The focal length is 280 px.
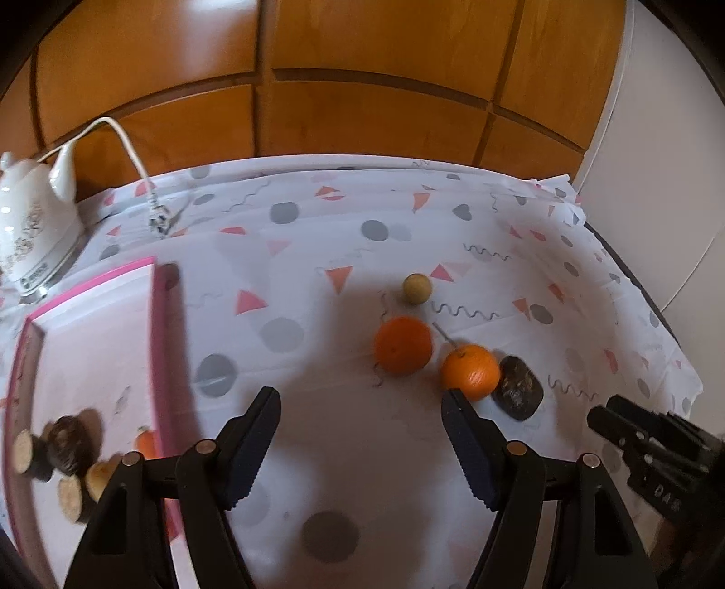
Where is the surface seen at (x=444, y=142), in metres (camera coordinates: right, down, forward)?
(0.148, -0.302, 0.402)

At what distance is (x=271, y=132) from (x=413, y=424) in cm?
39.9

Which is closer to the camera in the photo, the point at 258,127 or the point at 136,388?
the point at 136,388

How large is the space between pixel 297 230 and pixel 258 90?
0.226 metres

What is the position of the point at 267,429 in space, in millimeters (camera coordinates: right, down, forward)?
(-35, 43, 95)

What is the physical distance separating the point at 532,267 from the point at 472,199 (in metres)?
0.127

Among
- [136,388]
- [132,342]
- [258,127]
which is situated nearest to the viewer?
[136,388]

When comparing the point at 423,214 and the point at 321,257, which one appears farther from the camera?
the point at 423,214

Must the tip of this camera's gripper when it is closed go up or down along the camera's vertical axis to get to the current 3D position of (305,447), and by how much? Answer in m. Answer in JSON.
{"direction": "down", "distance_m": 0.042}

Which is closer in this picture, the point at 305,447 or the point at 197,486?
the point at 197,486

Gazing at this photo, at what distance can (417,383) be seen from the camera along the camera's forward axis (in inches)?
7.37

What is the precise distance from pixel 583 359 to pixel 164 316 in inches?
15.65

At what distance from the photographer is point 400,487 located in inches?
5.46

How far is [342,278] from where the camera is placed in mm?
244

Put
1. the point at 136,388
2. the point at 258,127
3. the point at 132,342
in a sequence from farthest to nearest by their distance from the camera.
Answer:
the point at 258,127 > the point at 132,342 > the point at 136,388

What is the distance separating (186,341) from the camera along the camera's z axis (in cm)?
17.5

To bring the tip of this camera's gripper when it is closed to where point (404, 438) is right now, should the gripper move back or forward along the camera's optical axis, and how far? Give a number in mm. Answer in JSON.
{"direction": "forward", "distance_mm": 29}

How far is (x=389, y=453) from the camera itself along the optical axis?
152 mm

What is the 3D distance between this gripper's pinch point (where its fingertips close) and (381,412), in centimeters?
4.9

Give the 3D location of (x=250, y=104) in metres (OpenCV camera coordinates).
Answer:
(-0.148, -0.286, 0.276)

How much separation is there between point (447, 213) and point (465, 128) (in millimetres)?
212

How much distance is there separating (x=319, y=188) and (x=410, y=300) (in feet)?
0.694

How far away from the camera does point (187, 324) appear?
184 millimetres

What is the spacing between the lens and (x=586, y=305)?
284 mm

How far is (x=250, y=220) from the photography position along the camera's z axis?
264 mm

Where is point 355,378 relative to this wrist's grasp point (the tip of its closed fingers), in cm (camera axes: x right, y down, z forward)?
(-0.2, 0.7, 5.3)

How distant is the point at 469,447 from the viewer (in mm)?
80
